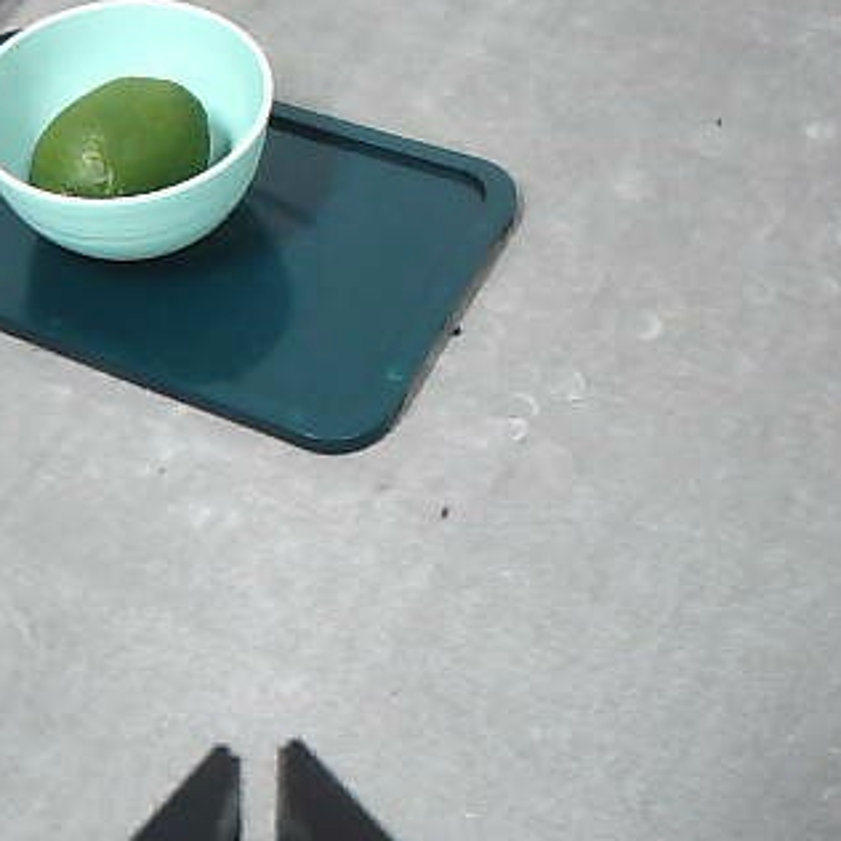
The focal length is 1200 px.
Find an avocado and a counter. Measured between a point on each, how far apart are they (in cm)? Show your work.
Avocado: pixel (123, 137), depth ≈ 45.5 cm
Counter: pixel (711, 658), depth ≈ 38.5 cm
Offset in the image plane ≈ 27.2 cm
Depth offset = 45.5 − 38.5 = 7.0 cm
Straight-line distance = √(offset in the image plane² + depth offset²) = √(27.2² + 7.0²) = 28.1 cm
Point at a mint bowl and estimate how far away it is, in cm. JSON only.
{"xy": [118, 203], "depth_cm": 43.3}
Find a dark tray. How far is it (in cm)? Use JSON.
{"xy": [368, 286], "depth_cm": 48.0}
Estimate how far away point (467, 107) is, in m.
0.54
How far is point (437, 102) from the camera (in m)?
0.55
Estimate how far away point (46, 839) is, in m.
0.36
